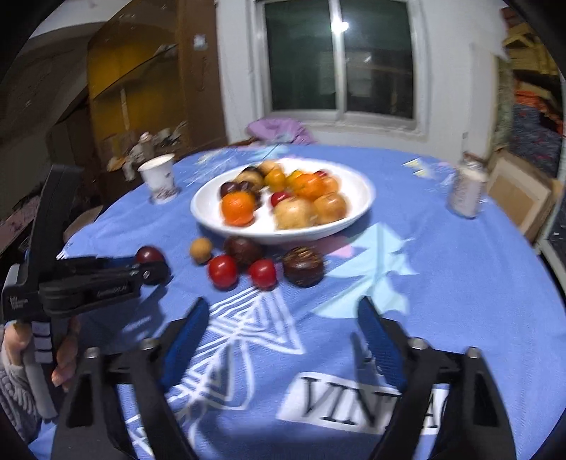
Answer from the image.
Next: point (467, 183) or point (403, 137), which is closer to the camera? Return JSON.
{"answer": "point (467, 183)"}

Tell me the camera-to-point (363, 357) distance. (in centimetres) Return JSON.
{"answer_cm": 14}

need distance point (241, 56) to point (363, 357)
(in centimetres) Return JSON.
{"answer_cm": 165}

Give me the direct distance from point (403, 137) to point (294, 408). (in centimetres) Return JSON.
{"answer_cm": 147}

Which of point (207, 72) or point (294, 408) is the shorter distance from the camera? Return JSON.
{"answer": "point (294, 408)"}

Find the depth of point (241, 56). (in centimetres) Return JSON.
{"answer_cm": 105}

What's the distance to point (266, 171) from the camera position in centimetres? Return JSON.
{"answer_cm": 36}

